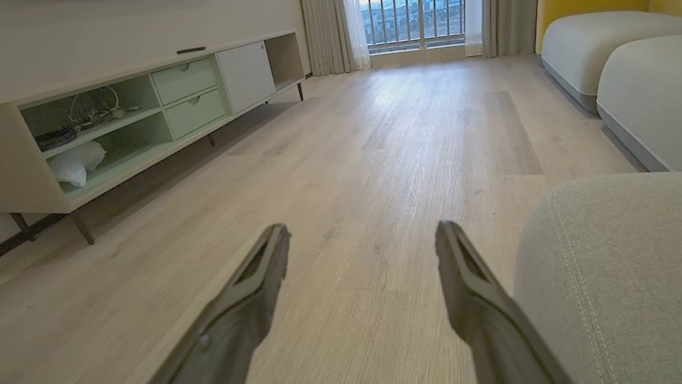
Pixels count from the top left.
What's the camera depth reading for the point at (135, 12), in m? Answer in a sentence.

The camera is 1.81 m from the point at (135, 12).

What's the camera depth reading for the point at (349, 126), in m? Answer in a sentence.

The camera is 2.05 m from the point at (349, 126).

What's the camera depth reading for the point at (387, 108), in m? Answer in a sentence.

The camera is 2.28 m from the point at (387, 108).

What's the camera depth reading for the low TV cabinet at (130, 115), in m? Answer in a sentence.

The camera is 1.40 m from the low TV cabinet at (130, 115).

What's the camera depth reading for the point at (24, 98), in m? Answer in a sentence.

The camera is 1.04 m from the point at (24, 98).

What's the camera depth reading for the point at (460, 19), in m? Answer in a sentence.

The camera is 3.57 m from the point at (460, 19).

